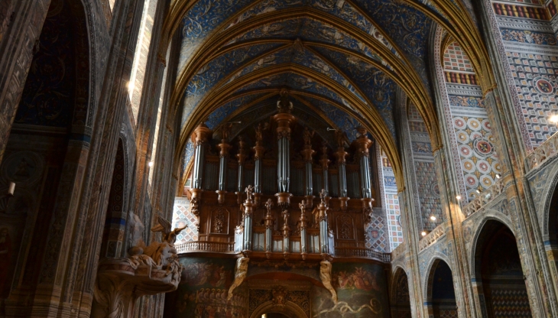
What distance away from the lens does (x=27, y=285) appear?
576 centimetres

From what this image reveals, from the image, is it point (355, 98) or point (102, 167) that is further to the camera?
point (355, 98)

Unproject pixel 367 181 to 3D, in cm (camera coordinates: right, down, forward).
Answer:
(421, 107, 2267)

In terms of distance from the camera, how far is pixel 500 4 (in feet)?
47.3

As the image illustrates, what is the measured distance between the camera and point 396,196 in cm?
2380

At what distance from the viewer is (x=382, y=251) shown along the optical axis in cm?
2211

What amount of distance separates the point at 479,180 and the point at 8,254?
14.0 meters

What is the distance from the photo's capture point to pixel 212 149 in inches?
925

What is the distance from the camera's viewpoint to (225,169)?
22.3m

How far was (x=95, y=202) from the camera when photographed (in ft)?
21.0

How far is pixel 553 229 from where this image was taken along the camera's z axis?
1129cm

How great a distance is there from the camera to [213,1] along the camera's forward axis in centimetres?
1653

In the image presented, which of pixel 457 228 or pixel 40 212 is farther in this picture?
pixel 457 228

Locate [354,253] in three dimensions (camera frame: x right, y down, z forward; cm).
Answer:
(332, 417, 2100)

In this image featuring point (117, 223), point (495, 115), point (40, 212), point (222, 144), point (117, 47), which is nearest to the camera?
point (40, 212)

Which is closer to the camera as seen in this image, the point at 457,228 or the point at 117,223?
the point at 117,223

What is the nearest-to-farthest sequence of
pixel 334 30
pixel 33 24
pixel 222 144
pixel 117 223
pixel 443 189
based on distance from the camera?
pixel 33 24
pixel 117 223
pixel 443 189
pixel 334 30
pixel 222 144

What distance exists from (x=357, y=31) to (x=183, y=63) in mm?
6780

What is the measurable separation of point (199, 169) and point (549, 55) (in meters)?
14.6

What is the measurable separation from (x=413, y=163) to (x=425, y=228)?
2.79 metres

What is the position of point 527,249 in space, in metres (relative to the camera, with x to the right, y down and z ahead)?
(6.08, 2.22, 11.66)

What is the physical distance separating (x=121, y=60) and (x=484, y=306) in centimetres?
1202

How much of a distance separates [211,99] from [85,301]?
15.4 meters
